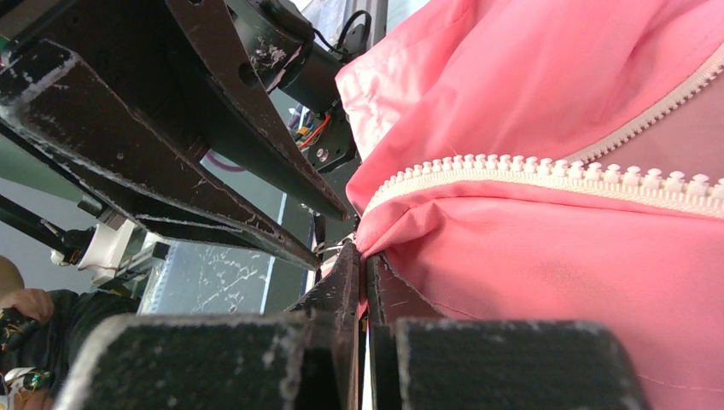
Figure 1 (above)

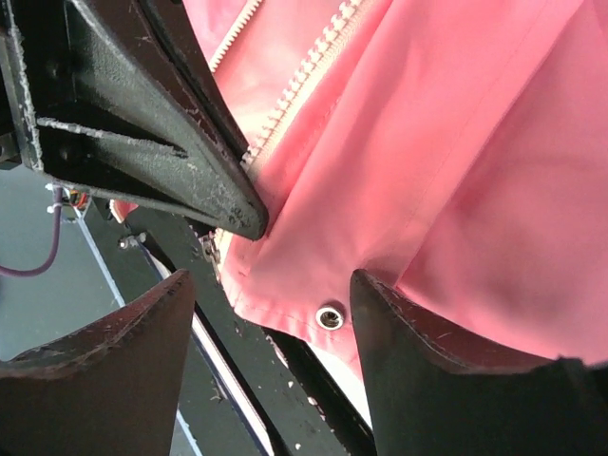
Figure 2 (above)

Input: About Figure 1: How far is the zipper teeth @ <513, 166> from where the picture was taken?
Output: 10.4 cm
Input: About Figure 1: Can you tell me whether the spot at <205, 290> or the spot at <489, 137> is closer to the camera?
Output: the spot at <489, 137>
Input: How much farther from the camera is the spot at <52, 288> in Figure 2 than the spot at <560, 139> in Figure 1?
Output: 26.8 cm
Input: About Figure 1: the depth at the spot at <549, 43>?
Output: 18.3 cm
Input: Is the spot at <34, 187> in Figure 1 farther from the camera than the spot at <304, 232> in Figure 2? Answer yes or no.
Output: yes
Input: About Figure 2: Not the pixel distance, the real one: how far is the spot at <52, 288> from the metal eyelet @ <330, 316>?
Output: 44.5 cm
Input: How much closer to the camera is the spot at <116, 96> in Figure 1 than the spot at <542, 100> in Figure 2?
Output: 6.9 cm
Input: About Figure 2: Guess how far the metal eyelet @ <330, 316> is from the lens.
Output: 15.1 cm
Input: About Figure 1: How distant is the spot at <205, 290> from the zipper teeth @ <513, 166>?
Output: 47.5 cm
